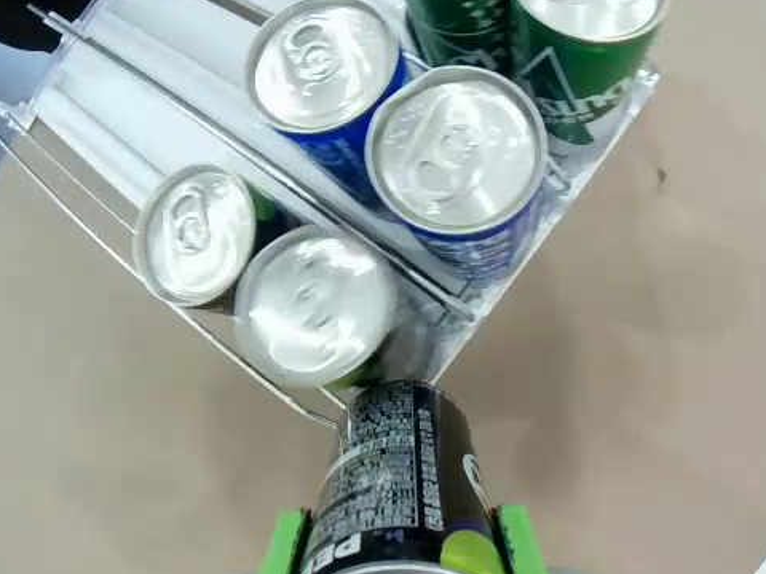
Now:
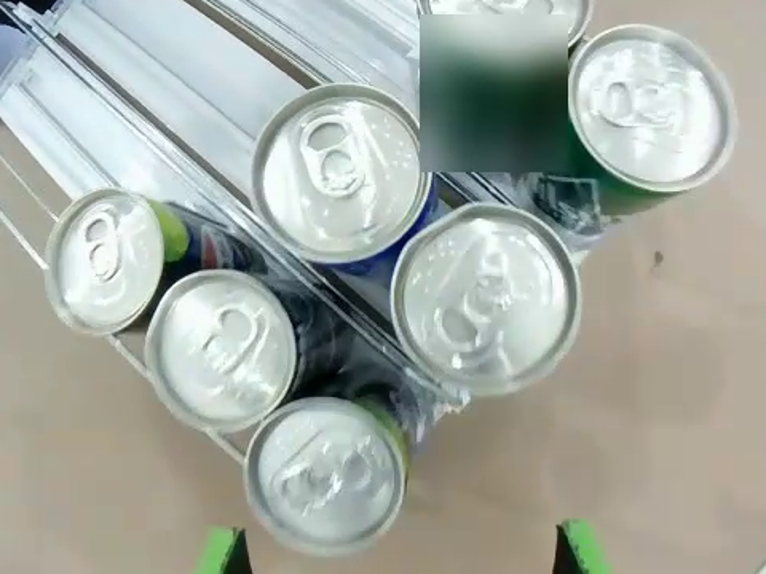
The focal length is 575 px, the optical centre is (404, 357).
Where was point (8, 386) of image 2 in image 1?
[49, 362]
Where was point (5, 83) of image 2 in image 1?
[40, 86]
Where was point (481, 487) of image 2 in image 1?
[508, 417]
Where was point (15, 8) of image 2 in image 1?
[46, 18]
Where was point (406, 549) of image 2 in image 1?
hidden
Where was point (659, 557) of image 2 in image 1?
[703, 486]
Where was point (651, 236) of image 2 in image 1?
[651, 155]
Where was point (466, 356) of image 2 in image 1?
[443, 201]
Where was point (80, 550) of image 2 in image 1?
[117, 519]
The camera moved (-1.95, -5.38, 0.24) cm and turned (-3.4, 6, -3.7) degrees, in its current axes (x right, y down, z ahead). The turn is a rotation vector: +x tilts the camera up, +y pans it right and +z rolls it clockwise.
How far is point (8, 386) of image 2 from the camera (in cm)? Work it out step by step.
Match in image 1: (49, 362)
Lens distortion: too large to triangulate
Depth: about 32.3 cm
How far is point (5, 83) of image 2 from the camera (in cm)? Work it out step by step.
Match in image 1: (40, 86)
Lens distortion: too large to triangulate
Depth: about 29.8 cm
